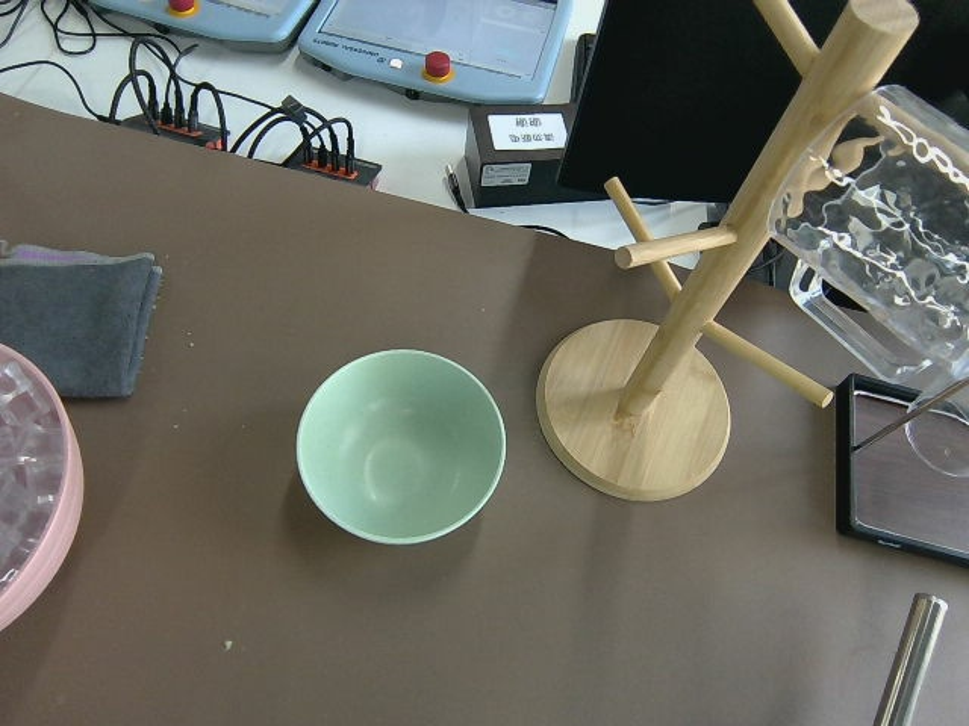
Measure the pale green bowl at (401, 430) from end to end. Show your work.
True size: about 13.3 cm
Opposite edges: (297, 446), (504, 446)
Size in the image = 504 - 297 = 207 px
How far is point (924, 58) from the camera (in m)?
0.511
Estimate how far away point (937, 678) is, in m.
0.471
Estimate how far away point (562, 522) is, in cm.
49.7
